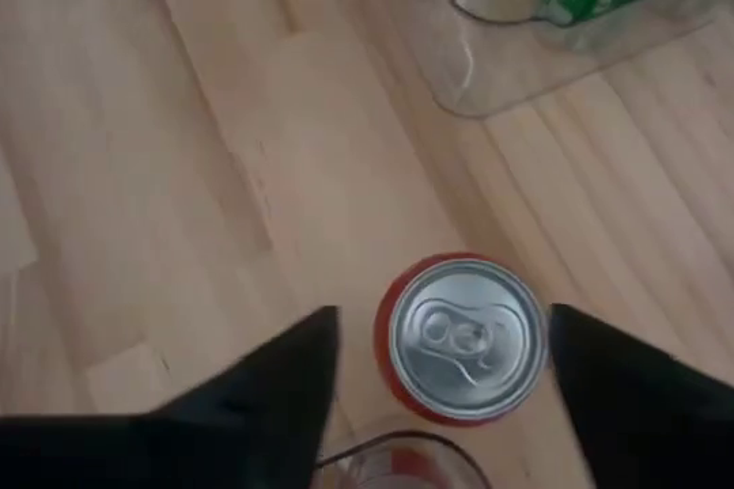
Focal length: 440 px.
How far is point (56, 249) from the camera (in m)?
0.28
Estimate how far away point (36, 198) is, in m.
0.29
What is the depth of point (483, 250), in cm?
28.0
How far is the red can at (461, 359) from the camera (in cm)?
14.8
